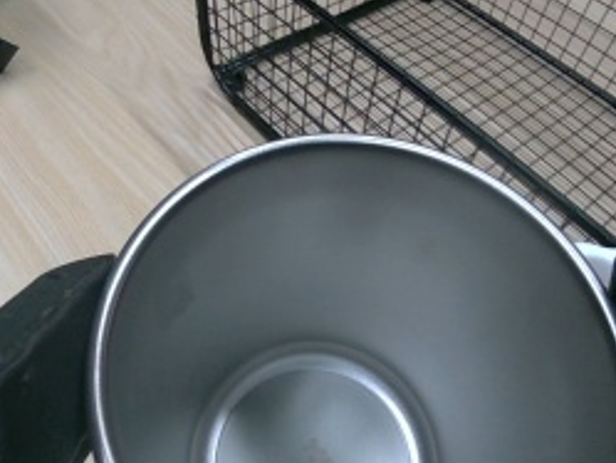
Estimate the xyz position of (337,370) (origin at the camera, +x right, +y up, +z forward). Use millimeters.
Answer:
(6, -28, 108)

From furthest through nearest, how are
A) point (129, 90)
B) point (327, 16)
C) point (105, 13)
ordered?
point (105, 13) > point (129, 90) > point (327, 16)

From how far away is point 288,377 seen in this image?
107 millimetres

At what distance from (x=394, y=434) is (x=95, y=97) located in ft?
0.976

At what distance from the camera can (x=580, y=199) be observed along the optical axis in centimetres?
30.5

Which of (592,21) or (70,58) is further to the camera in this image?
(592,21)

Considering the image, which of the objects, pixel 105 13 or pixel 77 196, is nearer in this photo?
pixel 77 196

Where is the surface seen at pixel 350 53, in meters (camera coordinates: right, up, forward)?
(0.029, 0.122, 0.372)

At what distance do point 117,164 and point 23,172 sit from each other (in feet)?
0.163

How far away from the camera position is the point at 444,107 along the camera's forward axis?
0.644 ft

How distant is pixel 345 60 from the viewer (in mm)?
365

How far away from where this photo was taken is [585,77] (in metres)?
0.363

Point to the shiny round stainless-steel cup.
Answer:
(362,342)

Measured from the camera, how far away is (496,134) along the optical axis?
33.0cm

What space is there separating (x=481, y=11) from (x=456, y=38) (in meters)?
0.034

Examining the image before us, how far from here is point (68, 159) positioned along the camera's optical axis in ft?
0.988

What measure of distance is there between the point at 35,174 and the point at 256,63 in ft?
0.498

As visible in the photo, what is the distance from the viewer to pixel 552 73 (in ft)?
1.224
